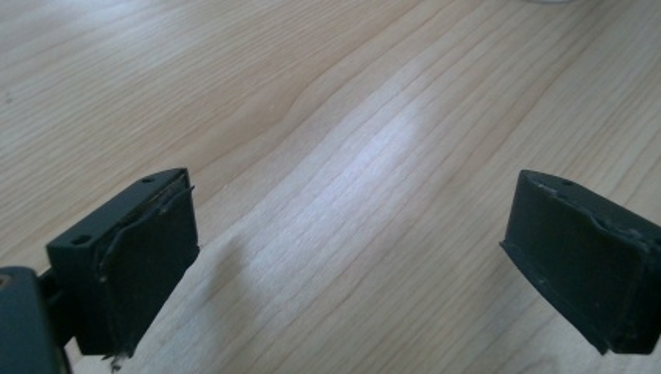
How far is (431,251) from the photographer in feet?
0.38

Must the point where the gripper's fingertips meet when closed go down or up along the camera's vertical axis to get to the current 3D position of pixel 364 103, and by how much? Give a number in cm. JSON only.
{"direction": "up", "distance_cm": 3.7}

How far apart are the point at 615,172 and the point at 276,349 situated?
0.456ft

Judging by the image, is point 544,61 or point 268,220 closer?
point 268,220

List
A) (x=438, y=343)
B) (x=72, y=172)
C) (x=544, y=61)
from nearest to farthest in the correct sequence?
(x=438, y=343), (x=72, y=172), (x=544, y=61)

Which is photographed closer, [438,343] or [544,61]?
[438,343]

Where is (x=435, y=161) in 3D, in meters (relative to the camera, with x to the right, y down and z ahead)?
(0.041, -0.010, 0.131)

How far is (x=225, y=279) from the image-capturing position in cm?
11.1

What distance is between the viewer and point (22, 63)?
15.0cm

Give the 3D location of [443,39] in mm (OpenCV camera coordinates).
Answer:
(53, -70, 159)

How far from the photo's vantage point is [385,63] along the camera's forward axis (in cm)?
15.2

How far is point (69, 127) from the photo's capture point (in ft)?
0.45

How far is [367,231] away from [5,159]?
14.0 cm

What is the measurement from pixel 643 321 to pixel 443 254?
0.06 meters

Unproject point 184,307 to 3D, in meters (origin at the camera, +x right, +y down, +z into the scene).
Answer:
(-0.046, 0.038, 0.107)

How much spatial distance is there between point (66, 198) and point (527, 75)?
19.4 centimetres

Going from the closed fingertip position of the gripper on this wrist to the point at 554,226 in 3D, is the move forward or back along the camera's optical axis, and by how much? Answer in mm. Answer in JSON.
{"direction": "back", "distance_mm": 35}

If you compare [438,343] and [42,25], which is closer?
[438,343]

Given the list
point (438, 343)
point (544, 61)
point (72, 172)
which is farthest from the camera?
point (544, 61)

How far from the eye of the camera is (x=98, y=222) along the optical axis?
0.07 meters

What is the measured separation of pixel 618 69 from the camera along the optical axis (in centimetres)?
15.1

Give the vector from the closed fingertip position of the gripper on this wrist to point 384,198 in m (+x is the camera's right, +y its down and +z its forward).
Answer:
(0.010, 0.002, 0.012)

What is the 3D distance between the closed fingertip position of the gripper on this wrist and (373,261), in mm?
23

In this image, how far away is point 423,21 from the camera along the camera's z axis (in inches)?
6.47

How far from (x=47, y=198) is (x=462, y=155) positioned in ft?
0.51

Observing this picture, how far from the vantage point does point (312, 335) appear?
4.10 inches

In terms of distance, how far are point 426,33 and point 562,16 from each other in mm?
70
